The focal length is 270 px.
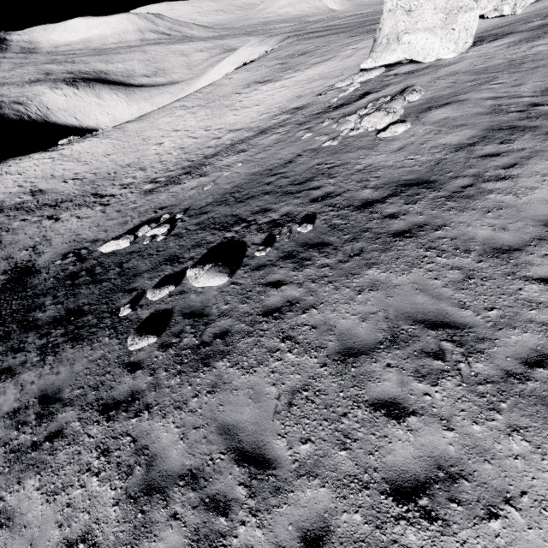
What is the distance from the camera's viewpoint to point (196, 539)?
3.85m

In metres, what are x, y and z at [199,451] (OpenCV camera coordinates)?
(-1.30, 3.08, 4.74)

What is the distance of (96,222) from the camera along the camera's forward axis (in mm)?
20750

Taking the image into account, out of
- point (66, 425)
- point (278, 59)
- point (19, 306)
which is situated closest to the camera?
point (66, 425)

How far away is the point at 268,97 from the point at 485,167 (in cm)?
2897

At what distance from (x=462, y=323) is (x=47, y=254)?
890 inches

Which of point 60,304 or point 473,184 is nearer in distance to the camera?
point 473,184

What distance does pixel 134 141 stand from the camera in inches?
1406

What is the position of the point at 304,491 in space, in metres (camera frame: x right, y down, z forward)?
(0.43, 3.09, 3.90)

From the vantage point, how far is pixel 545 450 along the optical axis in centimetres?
349

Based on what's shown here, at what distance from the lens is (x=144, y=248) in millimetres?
13414

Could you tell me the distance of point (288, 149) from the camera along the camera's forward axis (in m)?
17.4

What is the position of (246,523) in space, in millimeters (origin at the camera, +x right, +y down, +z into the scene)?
(-388, 3482, 3822)

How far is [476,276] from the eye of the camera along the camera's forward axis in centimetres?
574

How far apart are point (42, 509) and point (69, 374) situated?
10.9 feet

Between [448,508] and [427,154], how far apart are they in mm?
10803

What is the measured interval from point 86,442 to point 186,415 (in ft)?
7.36

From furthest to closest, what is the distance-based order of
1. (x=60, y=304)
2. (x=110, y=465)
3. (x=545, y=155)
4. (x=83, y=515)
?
1. (x=60, y=304)
2. (x=545, y=155)
3. (x=110, y=465)
4. (x=83, y=515)

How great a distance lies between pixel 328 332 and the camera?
5793 millimetres

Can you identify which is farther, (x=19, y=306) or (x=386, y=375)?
(x=19, y=306)

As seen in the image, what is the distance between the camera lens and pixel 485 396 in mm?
4113

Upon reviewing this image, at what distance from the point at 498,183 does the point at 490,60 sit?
46.7 feet

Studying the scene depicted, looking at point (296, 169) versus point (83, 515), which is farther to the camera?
point (296, 169)
